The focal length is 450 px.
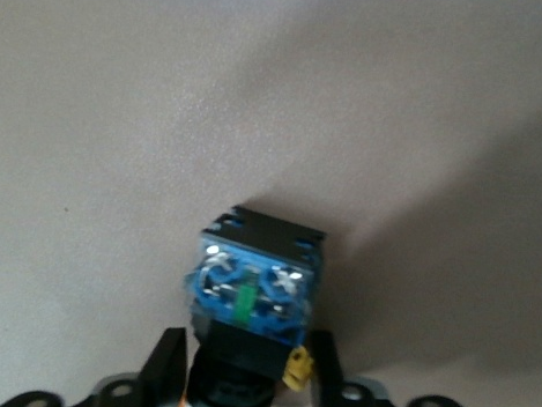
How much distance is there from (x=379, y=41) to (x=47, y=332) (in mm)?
174

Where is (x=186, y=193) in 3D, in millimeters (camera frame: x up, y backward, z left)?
(3, -155, 29)

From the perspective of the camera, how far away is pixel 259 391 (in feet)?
0.441

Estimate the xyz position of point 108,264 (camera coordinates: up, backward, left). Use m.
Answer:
(-0.023, -0.173, 0.062)

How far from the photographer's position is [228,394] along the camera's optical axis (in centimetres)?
13.2

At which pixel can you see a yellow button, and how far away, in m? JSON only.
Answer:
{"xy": [252, 301], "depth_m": 0.129}

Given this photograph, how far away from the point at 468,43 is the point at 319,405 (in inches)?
4.22

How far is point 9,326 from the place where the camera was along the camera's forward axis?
0.643 ft

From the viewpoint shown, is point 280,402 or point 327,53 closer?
point 327,53

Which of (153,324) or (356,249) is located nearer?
(356,249)

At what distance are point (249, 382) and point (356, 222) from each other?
0.058 metres

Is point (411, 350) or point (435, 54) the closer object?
point (435, 54)

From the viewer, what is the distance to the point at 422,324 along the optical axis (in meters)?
0.146

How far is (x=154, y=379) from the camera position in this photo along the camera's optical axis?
0.413 feet

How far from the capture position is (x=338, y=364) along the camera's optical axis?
13.3cm

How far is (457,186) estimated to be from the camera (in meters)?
0.131

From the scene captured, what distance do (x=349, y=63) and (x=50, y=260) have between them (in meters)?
0.138

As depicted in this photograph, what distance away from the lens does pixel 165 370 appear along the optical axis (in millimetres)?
133
